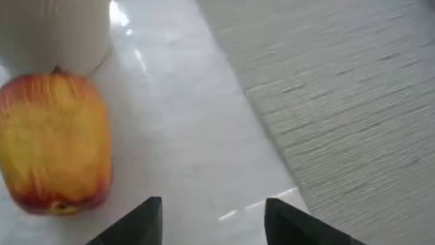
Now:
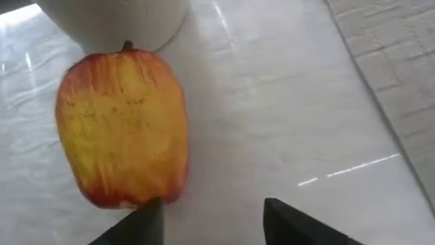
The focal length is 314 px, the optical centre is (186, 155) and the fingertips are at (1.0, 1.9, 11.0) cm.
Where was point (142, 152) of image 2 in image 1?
[73, 157]
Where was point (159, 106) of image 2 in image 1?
[88, 118]
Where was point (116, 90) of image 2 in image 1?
[50, 103]
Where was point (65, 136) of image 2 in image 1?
out of view
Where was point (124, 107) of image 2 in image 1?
[57, 117]
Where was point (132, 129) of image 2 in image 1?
[64, 136]
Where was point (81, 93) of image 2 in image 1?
[16, 105]
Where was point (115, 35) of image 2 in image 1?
[45, 61]
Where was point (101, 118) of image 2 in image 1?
[35, 126]
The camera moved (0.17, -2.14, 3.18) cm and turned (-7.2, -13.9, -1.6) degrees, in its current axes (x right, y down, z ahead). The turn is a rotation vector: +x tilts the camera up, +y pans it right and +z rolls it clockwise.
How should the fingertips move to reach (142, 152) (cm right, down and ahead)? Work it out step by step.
Match in image 1: (73, 157)
Lens distortion: small
With the camera's turn undone = (73, 157) rotated by (7.2, 13.9, 1.6) degrees = (154, 116)
Disparity in y = 116 − 152 = -36 px
Pixels from centre = 116 − 155 = -39 px
Depth = (focal length × move down − pixels from centre × move ahead) / disparity = (314 × (-2.14) − (-39) × 3.18) / (-36) = (-671.96 − (-124.02)) / (-36) = -547.94 / (-36) = 15.2 cm
Right of the camera = (x − centre x) × depth / focal length = (142 − 186) × 15.2 / 314 = -2.1 cm
Down from the camera = (y − centre y) × depth / focal length = (152 − 155) × 15.2 / 314 = -0.1 cm
From the fingertips = (right, down, depth) − fingertips = (-2.1, -0.1, 15.2) − (1.0, 1.9, 11.0) = (-3.1, -2.0, 4.2) cm
If I closed now, would that point be between the fingertips? no
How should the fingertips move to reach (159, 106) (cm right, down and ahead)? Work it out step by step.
Match in image 1: (88, 118)
Lens distortion: small
With the camera's turn undone = (88, 118) rotated by (7.2, 13.9, 1.6) degrees = (168, 78)
Disparity in y = 78 − 106 = -28 px
Pixels from centre = 78 − 155 = -77 px
Depth = (focal length × move down − pixels from centre × move ahead) / disparity = (314 × (-2.14) − (-77) × 3.18) / (-28) = (-671.96 − (-244.86)) / (-28) = -427.1 / (-28) = 15.3 cm
Right of the camera = (x − centre x) × depth / focal length = (159 − 186) × 15.3 / 314 = -1.3 cm
Down from the camera = (y − centre y) × depth / focal length = (106 − 155) × 15.3 / 314 = -2.4 cm
From the fingertips = (right, down, depth) − fingertips = (-1.3, -2.4, 15.3) − (1.0, 1.9, 11.0) = (-2.3, -4.3, 4.3) cm
If I closed now, would that point be between the fingertips? no
